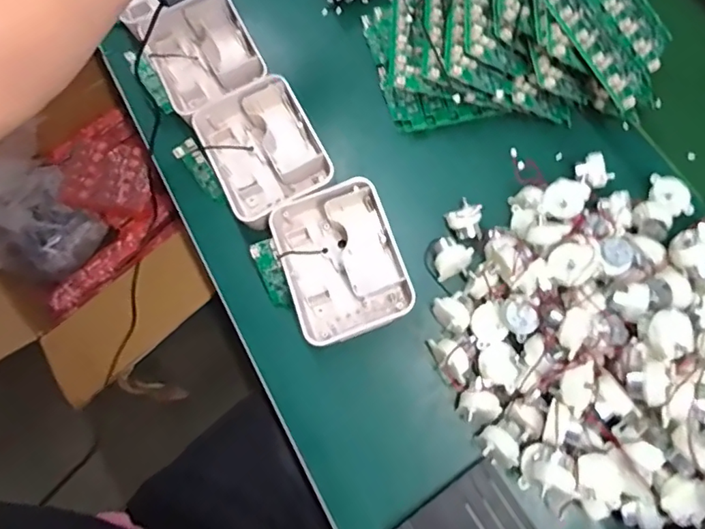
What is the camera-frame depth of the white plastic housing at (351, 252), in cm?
46.2
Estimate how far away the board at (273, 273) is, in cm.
46.0
